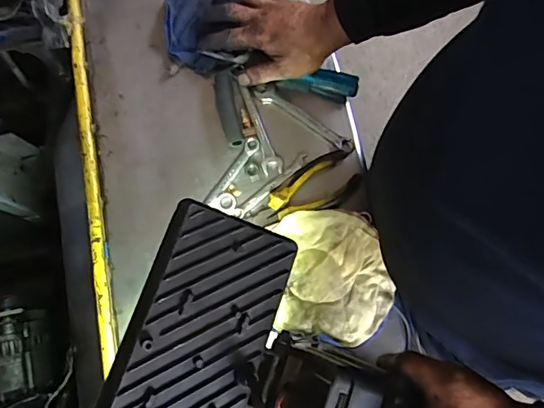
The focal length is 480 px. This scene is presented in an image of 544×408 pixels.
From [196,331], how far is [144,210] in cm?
26.9

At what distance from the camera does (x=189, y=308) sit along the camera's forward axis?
34.3 cm

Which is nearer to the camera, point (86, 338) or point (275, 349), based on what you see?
point (275, 349)

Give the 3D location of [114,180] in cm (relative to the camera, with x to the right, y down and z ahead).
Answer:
(-18.9, -2.8, 58.5)

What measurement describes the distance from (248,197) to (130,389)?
0.278 metres

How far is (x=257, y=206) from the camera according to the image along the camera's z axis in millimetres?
556

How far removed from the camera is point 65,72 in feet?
2.168

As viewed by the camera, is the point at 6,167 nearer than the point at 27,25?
No

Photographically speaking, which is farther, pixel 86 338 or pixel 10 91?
pixel 10 91

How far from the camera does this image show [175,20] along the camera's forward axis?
0.614 meters

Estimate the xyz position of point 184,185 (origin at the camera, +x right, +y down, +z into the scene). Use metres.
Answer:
(-0.105, -0.022, 0.581)

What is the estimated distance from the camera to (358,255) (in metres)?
0.533

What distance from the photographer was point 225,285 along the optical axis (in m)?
0.354

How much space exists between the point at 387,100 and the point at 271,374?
1.293 metres

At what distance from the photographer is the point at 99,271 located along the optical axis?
22.06 inches

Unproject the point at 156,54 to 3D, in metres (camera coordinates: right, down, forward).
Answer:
(-0.145, -0.189, 0.607)

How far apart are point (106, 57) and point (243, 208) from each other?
273 millimetres

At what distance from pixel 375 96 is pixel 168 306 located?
1.311 m

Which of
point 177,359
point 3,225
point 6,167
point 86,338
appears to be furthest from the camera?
point 3,225

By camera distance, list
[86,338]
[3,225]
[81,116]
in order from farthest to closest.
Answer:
[3,225] > [86,338] > [81,116]

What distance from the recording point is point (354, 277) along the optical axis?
52.9 centimetres

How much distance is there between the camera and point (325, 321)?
515 millimetres

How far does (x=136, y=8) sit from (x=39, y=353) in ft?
1.785
